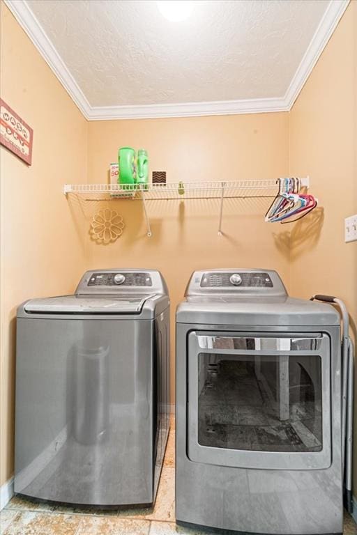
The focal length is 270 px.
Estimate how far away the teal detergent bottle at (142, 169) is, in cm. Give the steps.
Edge pixels: (143, 149), (142, 189)
Physical span: about 29.2 cm
Span in pixels = sqrt((143 - 142)^2 + (189 - 149)^2) = 40 px
Distance from the camera = focal length * physical span / span in pixels = 270 * 29.2 / 40 = 197.1 cm
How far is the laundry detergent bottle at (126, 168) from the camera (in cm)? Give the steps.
Edge pixels: (126, 147), (126, 189)
Physical span: about 31.3 cm
Span in pixels = 189 - 147 = 42 px
Distance from the camera = focal length * physical span / span in pixels = 270 * 31.3 / 42 = 201.2 cm
